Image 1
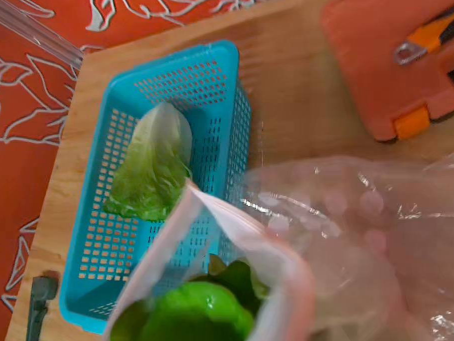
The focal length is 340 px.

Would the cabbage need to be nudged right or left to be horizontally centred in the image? Right.
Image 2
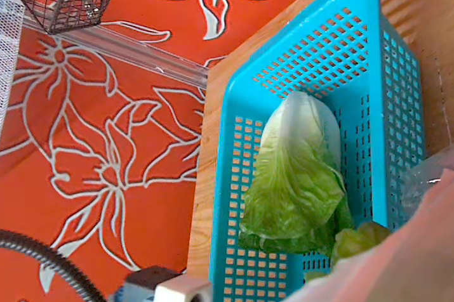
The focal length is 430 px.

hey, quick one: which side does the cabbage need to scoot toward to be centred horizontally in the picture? Left.
